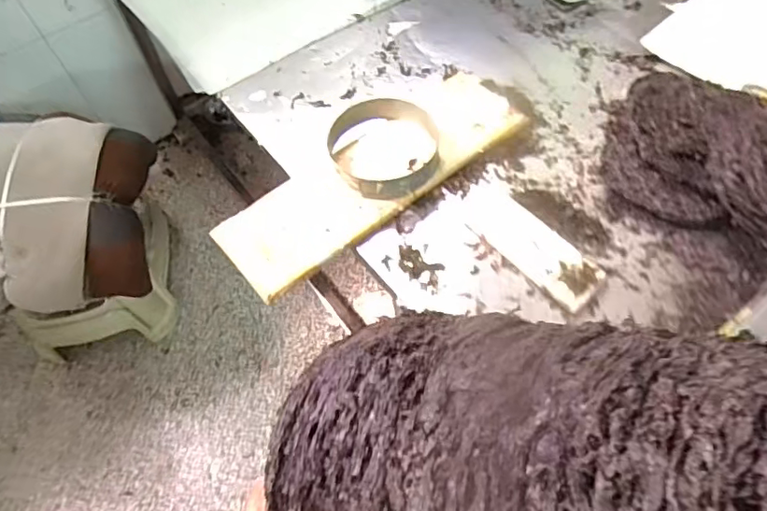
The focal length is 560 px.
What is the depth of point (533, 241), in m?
0.775
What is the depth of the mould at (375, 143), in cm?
88.1
